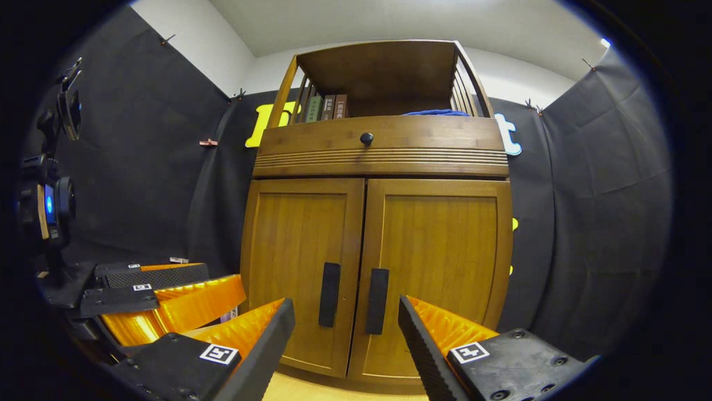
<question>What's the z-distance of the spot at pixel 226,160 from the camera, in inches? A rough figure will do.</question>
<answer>I'd say 38 inches.</answer>
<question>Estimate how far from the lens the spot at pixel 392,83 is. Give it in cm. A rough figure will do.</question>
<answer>It's about 78 centimetres away.</answer>
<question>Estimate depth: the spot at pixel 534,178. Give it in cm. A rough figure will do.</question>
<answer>The spot at pixel 534,178 sits about 87 centimetres away.</answer>
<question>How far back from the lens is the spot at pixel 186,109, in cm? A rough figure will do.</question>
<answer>About 74 centimetres.</answer>
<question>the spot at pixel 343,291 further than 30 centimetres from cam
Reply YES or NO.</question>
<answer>YES.</answer>
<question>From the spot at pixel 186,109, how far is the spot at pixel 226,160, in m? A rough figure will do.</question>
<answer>It's about 0.39 metres.</answer>
